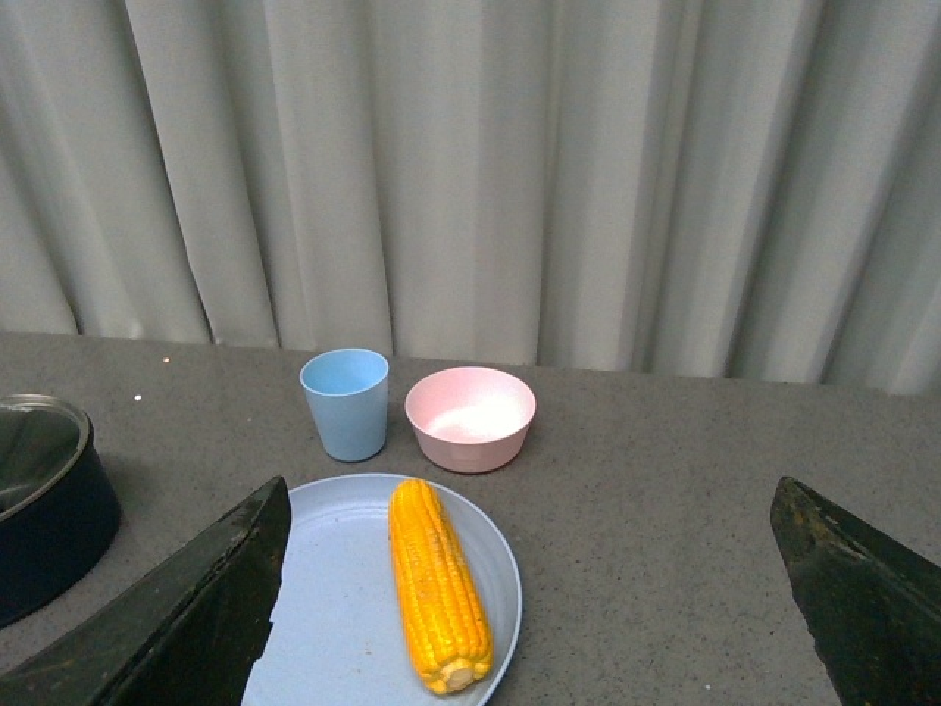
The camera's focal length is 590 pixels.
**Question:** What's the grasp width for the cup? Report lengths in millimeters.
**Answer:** Around 67 millimeters.

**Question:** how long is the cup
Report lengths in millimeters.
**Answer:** Around 103 millimeters.

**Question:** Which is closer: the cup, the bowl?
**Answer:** The cup.

